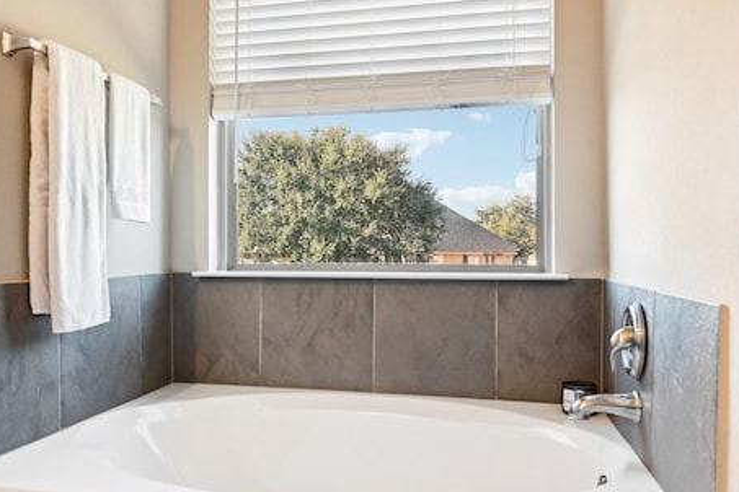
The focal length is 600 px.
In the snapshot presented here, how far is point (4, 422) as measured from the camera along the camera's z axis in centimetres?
140

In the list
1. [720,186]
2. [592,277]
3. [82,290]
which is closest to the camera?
[720,186]

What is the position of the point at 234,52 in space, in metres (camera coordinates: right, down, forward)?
(-0.50, -0.71, 2.22)

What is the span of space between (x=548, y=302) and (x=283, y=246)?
0.97 m

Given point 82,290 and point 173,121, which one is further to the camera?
point 173,121

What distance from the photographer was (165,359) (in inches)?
85.4

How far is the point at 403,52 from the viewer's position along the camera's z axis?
6.91 feet

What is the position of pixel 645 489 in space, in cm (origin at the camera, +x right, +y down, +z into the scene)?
(55, 49, 122)

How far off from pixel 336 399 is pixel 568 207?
0.98 m

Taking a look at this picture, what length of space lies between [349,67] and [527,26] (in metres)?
0.61

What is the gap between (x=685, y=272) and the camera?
113cm

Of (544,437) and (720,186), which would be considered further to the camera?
(544,437)

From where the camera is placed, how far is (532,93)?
6.60 feet

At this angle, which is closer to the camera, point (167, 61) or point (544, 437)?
point (544, 437)

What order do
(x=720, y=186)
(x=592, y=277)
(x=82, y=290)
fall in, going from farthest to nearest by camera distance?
(x=592, y=277)
(x=82, y=290)
(x=720, y=186)

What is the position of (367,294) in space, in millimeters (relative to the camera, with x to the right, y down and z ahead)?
(-7, 165, 2066)

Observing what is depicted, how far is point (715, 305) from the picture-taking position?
38.1 inches

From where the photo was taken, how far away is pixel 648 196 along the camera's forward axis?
4.65ft

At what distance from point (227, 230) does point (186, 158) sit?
1.01 feet

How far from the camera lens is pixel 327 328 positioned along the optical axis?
209cm

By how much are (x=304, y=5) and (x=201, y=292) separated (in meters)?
1.11

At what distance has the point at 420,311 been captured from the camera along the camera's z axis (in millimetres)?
2036

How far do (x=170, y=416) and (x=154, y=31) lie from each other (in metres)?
1.32
